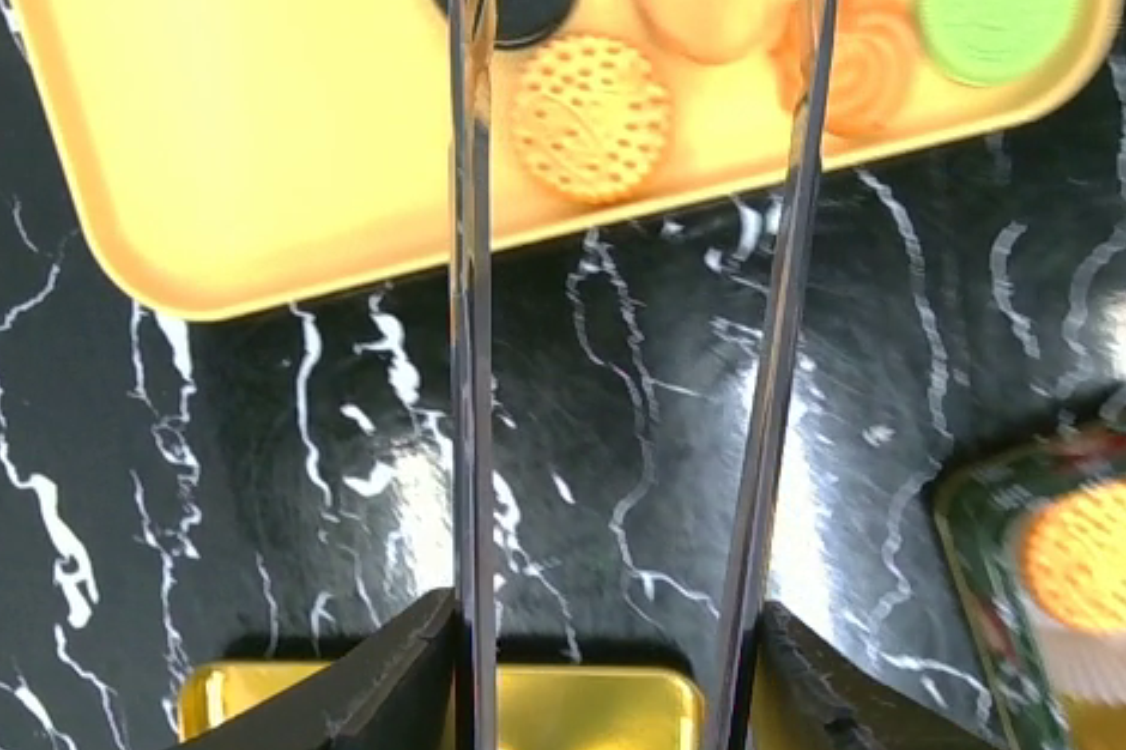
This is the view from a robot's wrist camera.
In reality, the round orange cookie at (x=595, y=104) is 4.6 centimeters wide.
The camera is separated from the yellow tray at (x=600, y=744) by 31.5 centimeters.
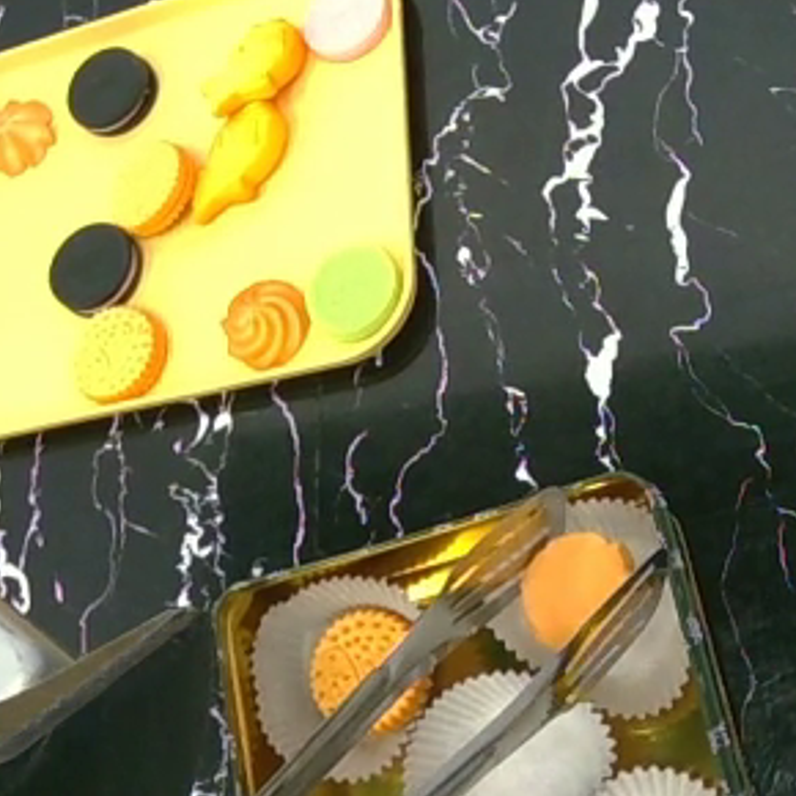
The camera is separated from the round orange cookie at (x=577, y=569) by 37.8 centimeters.
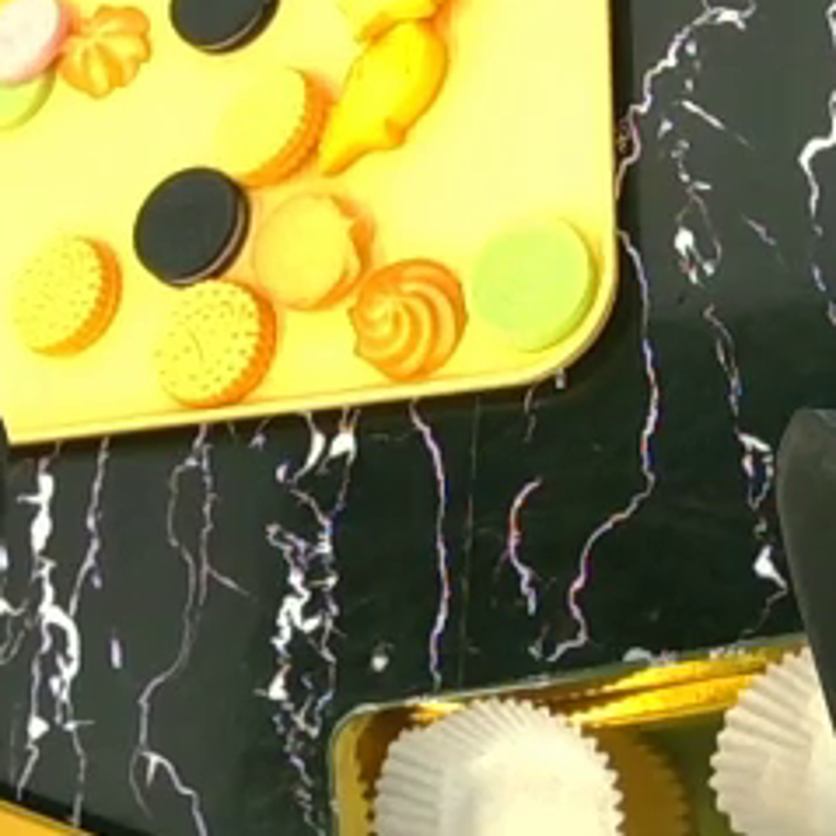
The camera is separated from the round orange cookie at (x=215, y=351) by 48.2 centimeters.
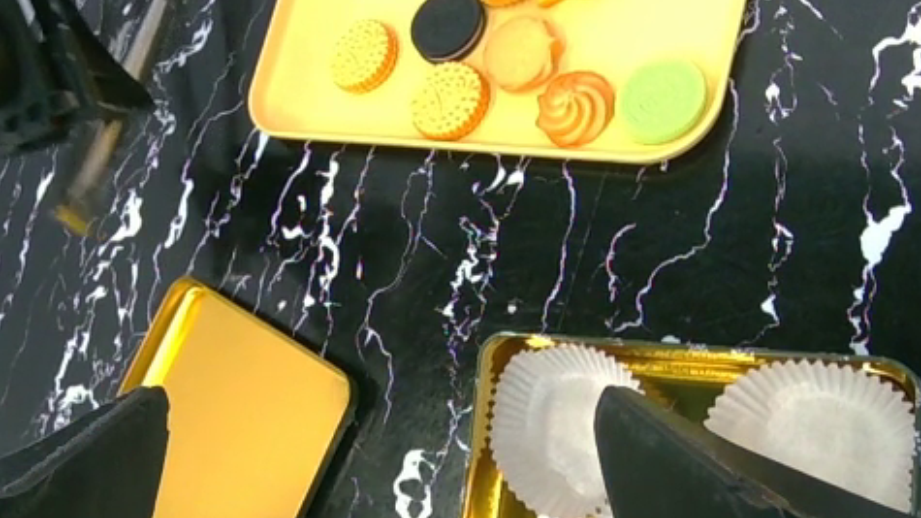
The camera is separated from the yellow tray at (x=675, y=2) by 38.9 centimeters.
